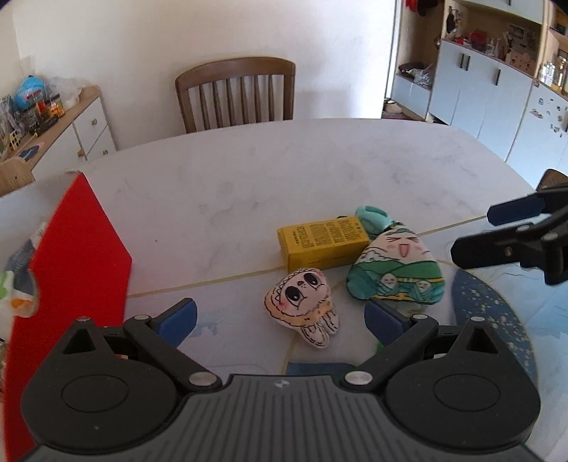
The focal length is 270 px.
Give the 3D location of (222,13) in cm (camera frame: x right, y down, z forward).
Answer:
(-21.6, -82.9, 70.8)

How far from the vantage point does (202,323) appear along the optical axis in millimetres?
196

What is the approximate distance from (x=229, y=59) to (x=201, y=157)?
693mm

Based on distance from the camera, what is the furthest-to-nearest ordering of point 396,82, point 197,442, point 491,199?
1. point 396,82
2. point 491,199
3. point 197,442

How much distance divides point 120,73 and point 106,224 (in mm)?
961

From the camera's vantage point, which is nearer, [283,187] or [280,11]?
[283,187]

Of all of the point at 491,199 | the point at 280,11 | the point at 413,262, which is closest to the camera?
the point at 413,262

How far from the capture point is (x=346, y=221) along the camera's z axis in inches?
8.96

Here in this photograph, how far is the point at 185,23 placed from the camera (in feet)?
2.289

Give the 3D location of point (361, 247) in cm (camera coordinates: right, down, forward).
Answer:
(6.8, 0.9, 21.7)

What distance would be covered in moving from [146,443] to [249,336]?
15.8cm

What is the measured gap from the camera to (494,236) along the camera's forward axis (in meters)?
0.102

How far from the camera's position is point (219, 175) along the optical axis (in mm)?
330

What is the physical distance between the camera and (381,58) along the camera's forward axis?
0.989 meters

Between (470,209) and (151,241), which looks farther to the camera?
(470,209)

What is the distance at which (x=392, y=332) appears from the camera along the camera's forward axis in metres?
0.099

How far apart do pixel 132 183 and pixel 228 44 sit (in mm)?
823

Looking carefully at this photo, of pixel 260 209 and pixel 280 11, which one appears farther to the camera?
pixel 280 11

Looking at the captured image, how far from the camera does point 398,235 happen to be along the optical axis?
0.200 m

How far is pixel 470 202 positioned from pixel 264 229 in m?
0.285

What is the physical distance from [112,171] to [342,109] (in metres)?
1.103

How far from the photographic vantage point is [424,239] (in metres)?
0.254

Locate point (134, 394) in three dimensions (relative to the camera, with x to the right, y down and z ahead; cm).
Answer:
(-3.6, 3.9, 5.0)
